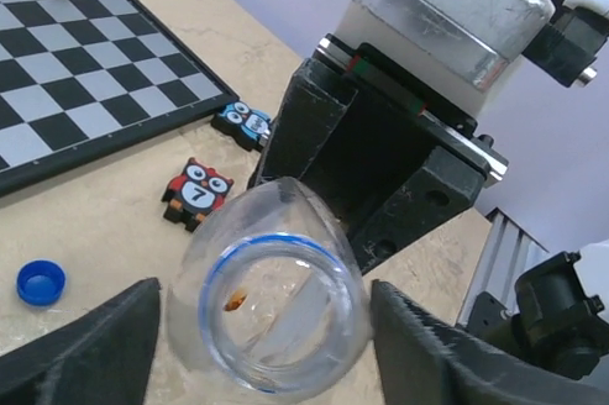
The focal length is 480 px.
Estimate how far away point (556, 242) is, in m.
0.702
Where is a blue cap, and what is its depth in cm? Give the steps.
Position in the image: (41, 278)
Edges: (40, 259), (40, 305)
Size in pixels = 305 - 259 = 46 px
Actual size ≈ 3.2 cm
Depth = focal length * actual size / size in pixels = 480 * 3.2 / 46 = 33.4 cm
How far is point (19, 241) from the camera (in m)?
0.348
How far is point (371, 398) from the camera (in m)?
0.412
